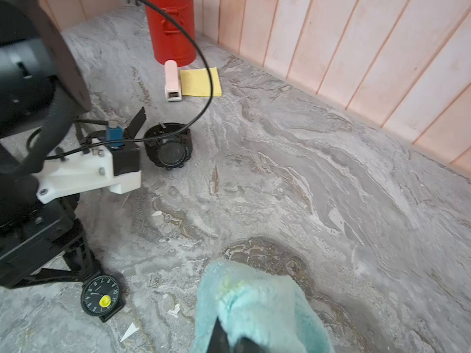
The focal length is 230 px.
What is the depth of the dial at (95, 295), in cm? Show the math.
Real span ≈ 4.0 cm
Opposite edges: (81, 295), (120, 295)
Span in the image = 120 − 81 = 39 px
Depth = focal length × real span / span in the image = 230 × 4.0 / 39 = 23.6 cm
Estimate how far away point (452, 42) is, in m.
0.340
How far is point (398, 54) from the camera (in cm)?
38.5
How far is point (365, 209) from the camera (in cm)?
34.2
